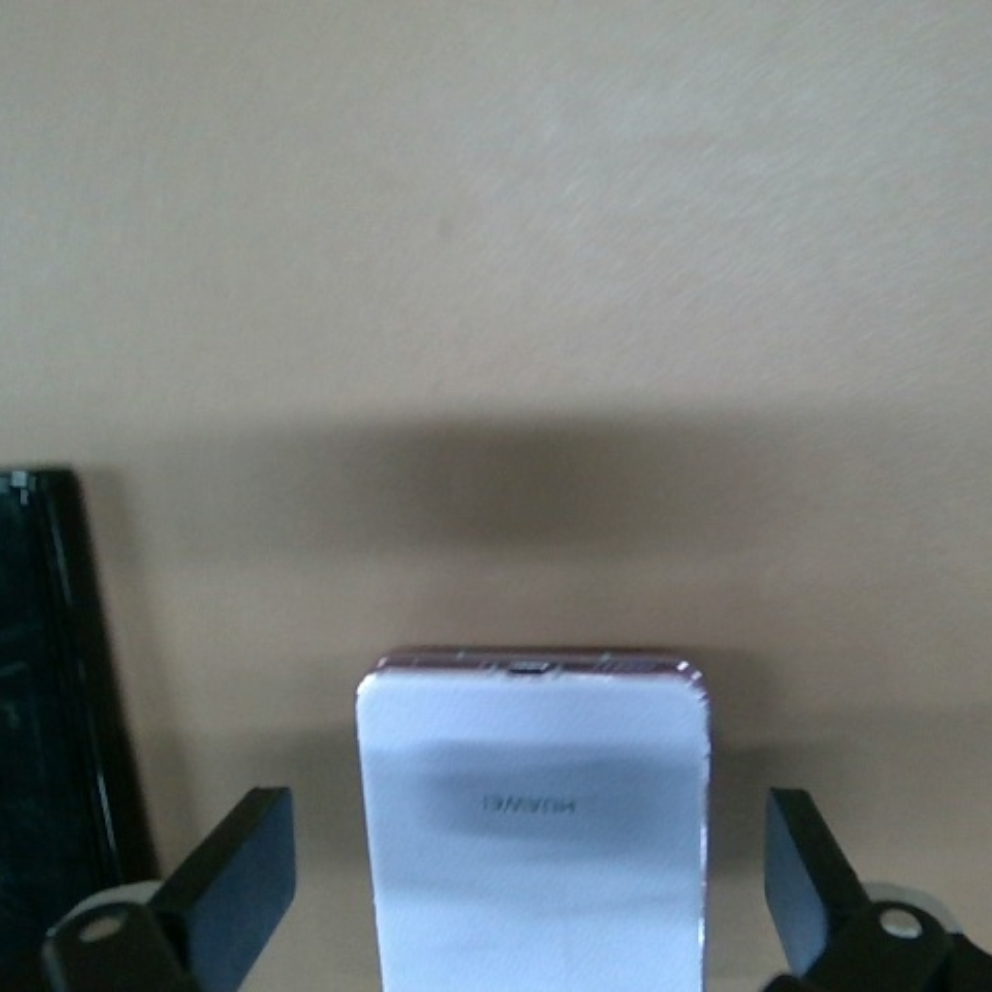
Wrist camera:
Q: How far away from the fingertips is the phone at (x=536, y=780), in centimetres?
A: 0.7 centimetres.
